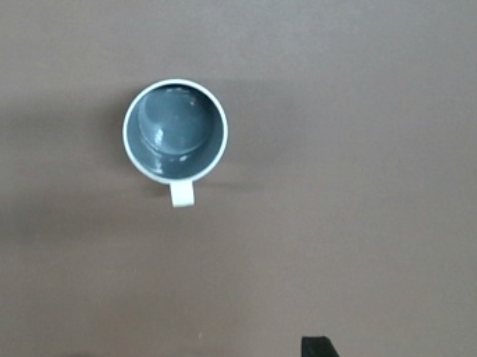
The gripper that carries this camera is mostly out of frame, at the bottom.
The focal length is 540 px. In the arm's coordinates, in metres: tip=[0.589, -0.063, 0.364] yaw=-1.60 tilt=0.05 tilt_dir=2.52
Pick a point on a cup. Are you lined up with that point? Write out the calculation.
Cup: pixel (175, 127)
Spot straight below the gripper: (173, 157)
Gap right in the picture: about 0.003 m
Gap up in the picture: about 0.027 m
Picture right, in the arm's axes = (cos(yaw), sin(yaw)) = (cos(-1.60), sin(-1.60)) = (-0.029, -1.000)
Picture up, in the arm's axes = (-sin(yaw), cos(yaw)) = (1.000, -0.029)
Move = gap right * picture right + gap up * picture up = 0.003 * (-0.029, -1.000) + 0.027 * (1.000, -0.029) = (0.027, -0.004) m
Target = tip + move = (0.589, -0.063) + (0.027, -0.004) = (0.616, -0.067) m
Length of the move = sqrt(0.027^2 + (-0.004)^2) = 0.027 m
Lined up (within 0.02 m)? 0.027 >= 0.02, so no
